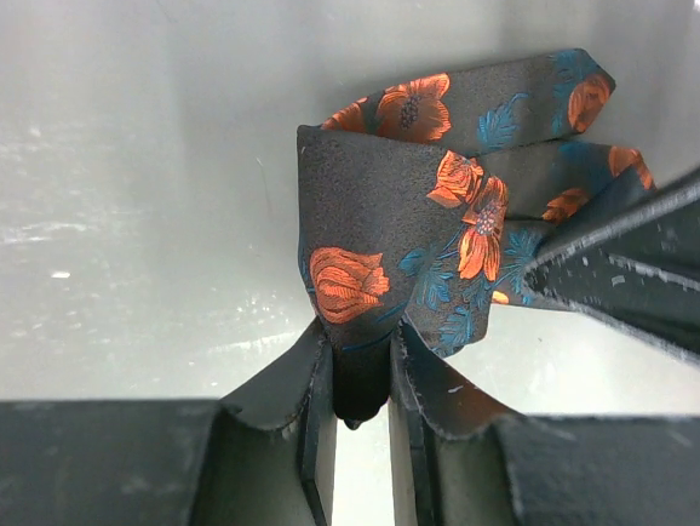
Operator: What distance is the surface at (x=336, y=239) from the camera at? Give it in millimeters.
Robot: 104mm
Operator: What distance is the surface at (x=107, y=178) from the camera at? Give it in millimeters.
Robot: 162mm
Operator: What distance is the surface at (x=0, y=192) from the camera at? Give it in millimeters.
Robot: 156mm
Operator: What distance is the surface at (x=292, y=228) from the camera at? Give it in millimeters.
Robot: 183mm
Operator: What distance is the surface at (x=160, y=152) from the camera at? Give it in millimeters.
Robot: 164mm
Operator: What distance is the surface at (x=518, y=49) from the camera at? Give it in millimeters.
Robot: 183mm
